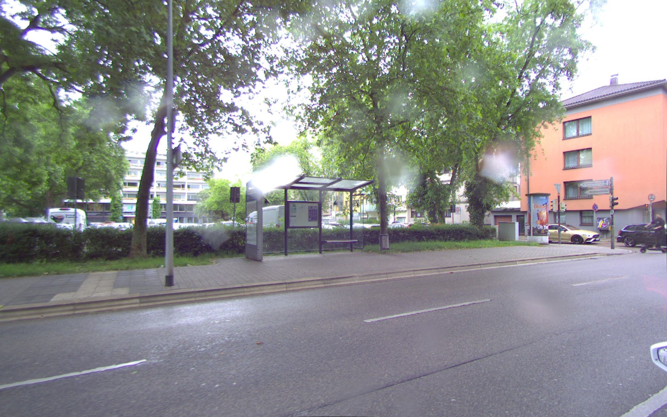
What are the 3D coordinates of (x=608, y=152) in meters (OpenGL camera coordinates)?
(23.66, 4.92, -29.76)

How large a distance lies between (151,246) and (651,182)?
116 ft

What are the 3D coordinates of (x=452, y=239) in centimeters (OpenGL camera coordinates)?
(586, -140, -1725)

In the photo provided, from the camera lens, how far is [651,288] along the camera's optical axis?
285 inches

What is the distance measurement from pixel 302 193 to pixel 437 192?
25.1 metres

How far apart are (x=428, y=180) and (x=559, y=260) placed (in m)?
13.7

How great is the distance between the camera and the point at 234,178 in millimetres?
74240

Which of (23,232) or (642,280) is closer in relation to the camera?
(642,280)

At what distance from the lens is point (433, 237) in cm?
1957

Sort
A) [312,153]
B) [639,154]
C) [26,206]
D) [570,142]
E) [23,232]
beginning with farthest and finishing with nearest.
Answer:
[26,206] > [312,153] > [570,142] > [639,154] > [23,232]

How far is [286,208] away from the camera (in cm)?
1317

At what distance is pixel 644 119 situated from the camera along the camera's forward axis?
27761 mm

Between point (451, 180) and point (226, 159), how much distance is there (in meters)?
19.4

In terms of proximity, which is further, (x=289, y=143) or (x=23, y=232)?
(x=289, y=143)

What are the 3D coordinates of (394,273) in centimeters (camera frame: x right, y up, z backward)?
(164, -169, -968)

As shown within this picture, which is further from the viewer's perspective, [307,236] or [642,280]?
[307,236]

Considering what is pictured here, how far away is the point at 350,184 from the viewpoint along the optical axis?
14341mm

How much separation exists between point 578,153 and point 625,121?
4.17m

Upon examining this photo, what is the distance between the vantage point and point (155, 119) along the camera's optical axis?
11.9m

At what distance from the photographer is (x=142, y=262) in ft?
32.4

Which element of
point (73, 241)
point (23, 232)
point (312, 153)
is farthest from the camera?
point (312, 153)

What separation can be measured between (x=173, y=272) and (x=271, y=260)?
115 inches

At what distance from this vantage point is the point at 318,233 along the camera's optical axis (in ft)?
52.5
